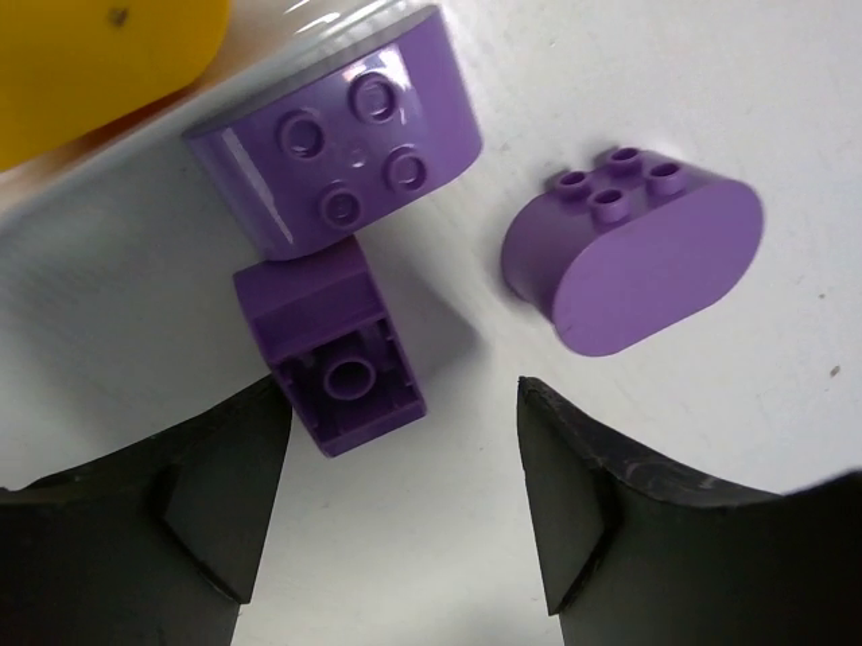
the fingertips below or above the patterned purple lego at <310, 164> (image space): below
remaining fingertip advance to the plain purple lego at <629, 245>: 1.5 cm
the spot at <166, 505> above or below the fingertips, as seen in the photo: below
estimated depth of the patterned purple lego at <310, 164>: 10.7 cm
